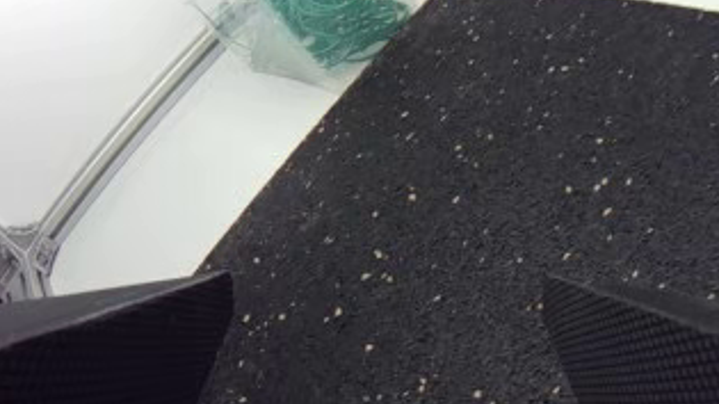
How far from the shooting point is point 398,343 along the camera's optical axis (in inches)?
12.63

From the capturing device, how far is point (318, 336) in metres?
0.355

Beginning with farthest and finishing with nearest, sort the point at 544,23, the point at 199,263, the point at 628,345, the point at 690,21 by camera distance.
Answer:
the point at 199,263, the point at 544,23, the point at 690,21, the point at 628,345

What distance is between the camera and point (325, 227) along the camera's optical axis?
41.3cm

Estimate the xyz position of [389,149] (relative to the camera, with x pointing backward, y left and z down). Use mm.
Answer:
(-428, -24, -43)

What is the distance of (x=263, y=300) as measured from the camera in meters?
0.402

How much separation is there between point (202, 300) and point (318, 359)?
0.266 metres

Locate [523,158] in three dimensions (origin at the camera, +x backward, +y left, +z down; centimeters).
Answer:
(-35.2, -11.5, -3.0)

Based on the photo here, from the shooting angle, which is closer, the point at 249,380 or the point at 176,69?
the point at 249,380

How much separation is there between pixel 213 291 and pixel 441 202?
28.4cm

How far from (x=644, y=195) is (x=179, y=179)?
1.673 feet

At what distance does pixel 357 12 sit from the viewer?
1.622ft

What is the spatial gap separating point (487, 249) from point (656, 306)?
0.856 feet

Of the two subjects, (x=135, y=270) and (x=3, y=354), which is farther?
(x=135, y=270)

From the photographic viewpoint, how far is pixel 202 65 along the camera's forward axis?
763 mm

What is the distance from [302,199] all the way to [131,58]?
0.461 m

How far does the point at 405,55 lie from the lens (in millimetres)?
496

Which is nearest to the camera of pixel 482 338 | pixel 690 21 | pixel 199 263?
pixel 482 338

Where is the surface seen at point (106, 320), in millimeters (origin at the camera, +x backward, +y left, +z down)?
(-66, 35, 17)

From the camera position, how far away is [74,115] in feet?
2.270

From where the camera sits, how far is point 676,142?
0.290m

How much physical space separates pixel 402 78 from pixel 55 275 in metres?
0.553

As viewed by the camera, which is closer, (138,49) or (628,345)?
(628,345)
